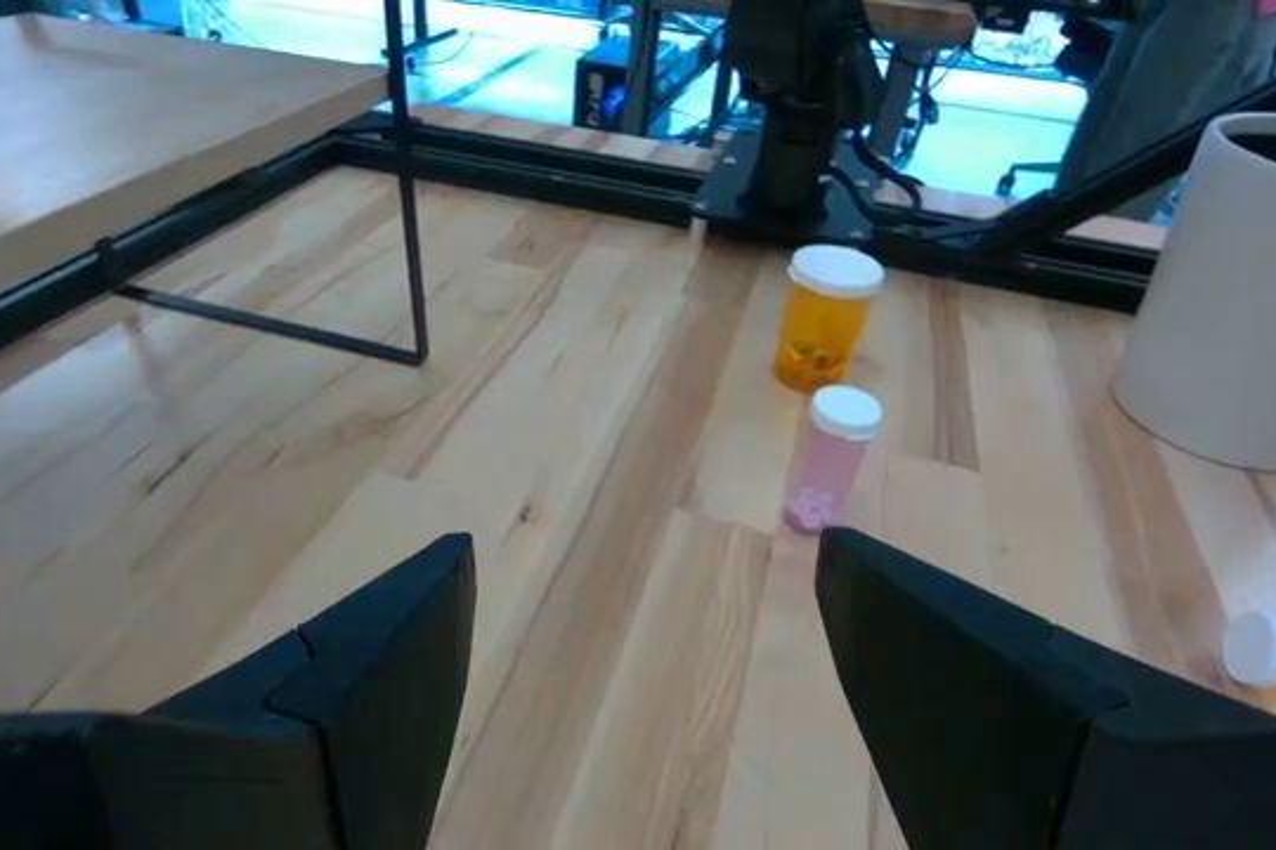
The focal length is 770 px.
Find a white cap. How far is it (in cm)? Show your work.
Pixel: (832, 270)
Endpoints: (793, 260), (882, 282)
Apparent span = sqrt((882 - 793)^2 + (282 - 260)^2) = 92 px
True span: about 4.4 cm
Depth = focal length * true span / apparent span = 770 * 4.4 / 92 = 36.8 cm
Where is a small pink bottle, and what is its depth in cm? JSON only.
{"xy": [842, 404], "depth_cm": 29.4}
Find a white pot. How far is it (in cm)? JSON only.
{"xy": [1220, 369], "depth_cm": 36.0}
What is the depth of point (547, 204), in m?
0.595
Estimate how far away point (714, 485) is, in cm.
34.7
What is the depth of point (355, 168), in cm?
63.1
